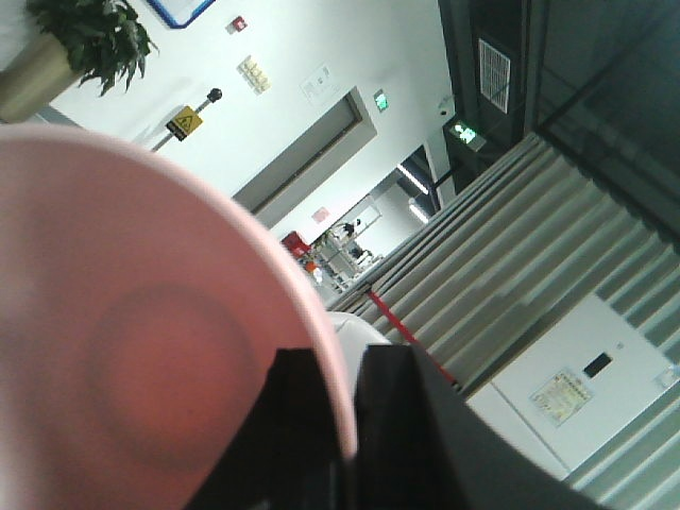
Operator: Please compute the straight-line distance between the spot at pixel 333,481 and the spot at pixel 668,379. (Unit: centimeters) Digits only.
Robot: 309.0
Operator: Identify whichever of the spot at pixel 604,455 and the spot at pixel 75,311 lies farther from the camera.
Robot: spot at pixel 604,455
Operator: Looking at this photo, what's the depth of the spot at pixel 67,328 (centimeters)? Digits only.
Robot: 15.6
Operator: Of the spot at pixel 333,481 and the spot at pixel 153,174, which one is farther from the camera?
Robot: spot at pixel 153,174
